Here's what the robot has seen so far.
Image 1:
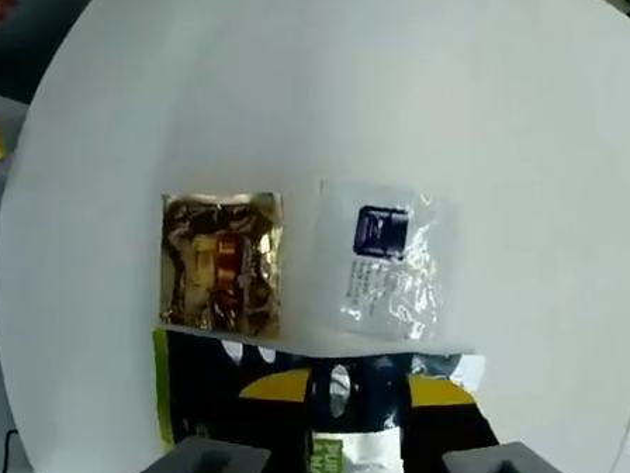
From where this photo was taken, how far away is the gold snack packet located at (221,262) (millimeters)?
132 mm

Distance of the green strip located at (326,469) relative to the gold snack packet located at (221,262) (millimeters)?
111 mm

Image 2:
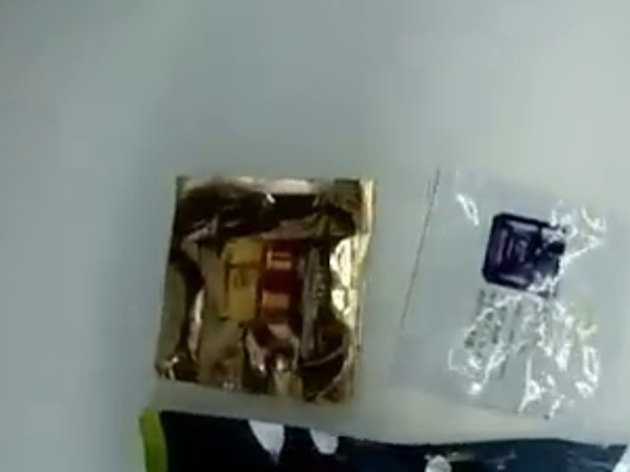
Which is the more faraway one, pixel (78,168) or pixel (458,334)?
Pixel (78,168)

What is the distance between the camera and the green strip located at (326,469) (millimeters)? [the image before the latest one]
110 mm

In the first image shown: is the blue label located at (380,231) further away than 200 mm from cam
No

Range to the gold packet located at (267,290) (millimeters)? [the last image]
128 mm

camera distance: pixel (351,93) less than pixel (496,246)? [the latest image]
No

